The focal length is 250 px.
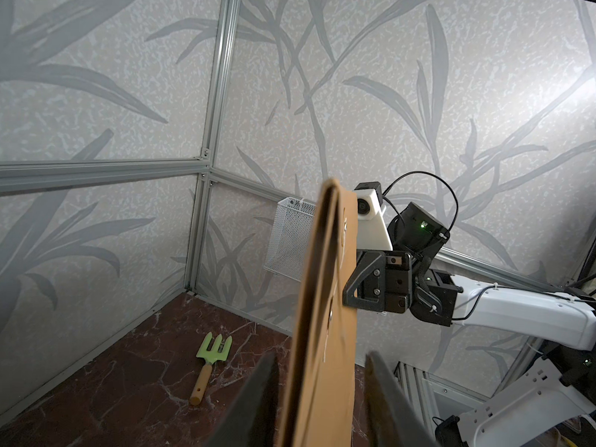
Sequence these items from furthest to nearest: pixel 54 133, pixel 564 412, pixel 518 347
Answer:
1. pixel 518 347
2. pixel 54 133
3. pixel 564 412

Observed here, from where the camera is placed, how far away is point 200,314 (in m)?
0.761

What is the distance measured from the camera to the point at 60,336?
21.30 inches

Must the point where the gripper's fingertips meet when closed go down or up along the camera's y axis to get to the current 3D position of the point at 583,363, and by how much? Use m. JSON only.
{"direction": "down", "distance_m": 0.132}

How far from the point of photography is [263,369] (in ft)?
0.277

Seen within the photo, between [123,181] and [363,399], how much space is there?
2.411 feet

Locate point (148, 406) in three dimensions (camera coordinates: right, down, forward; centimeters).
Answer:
(-28.6, 33.3, 51.5)

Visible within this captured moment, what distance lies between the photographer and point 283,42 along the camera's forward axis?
65.7cm

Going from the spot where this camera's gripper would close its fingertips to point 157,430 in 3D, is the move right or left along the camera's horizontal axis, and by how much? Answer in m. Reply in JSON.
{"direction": "left", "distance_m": 0.261}

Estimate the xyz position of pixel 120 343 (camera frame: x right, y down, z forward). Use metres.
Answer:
(-0.409, 0.262, 0.624)

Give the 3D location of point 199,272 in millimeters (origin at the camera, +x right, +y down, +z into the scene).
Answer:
(-332, 157, 898)

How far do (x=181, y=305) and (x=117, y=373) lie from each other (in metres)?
0.229

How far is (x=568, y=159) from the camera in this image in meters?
0.534

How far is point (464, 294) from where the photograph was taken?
342 millimetres

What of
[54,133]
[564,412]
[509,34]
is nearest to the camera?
[564,412]

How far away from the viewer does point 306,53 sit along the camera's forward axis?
25.48 inches

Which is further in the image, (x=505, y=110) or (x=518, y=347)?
(x=518, y=347)

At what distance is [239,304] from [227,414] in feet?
2.832

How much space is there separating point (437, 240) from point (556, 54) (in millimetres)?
547

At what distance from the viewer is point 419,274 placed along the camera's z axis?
1.164 ft

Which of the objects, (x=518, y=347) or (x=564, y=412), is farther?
(x=518, y=347)

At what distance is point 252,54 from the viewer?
0.686 m

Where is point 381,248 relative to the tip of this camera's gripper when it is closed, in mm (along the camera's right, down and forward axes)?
(101, -19, 222)

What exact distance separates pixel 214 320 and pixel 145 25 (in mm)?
667

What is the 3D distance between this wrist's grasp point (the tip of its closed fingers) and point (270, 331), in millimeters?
722

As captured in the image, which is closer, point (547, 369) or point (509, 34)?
point (547, 369)

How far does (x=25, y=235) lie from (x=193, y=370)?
39.0 centimetres
